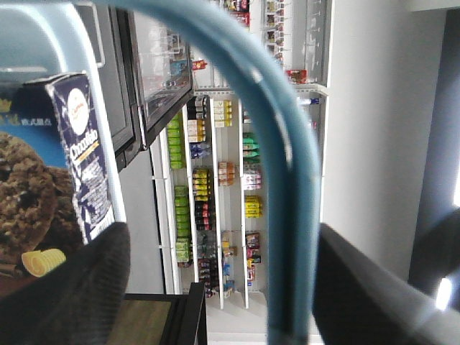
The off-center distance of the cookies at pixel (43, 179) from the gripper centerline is 9 centimeters to the left.
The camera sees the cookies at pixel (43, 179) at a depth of 18 centimeters.
